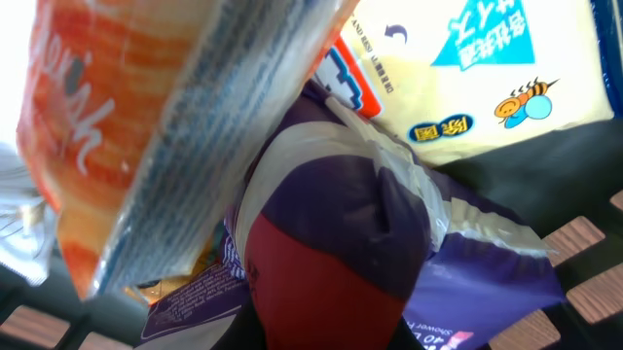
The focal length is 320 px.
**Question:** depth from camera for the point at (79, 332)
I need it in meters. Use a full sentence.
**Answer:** From the lens, the point at (79, 332) is about 0.166 m away.

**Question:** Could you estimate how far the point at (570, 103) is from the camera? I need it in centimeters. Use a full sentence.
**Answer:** Looking through the camera, the point at (570, 103) is about 9.7 cm away.

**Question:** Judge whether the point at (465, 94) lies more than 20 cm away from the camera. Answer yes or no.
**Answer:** No.

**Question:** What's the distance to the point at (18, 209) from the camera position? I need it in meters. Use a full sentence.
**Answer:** The z-distance from the camera to the point at (18, 209) is 0.103 m.

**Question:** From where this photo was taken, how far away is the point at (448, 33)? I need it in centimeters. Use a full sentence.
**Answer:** Along the camera's viewing axis, the point at (448, 33) is 8.1 cm out.

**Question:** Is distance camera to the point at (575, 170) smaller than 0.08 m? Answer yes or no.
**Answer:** No.

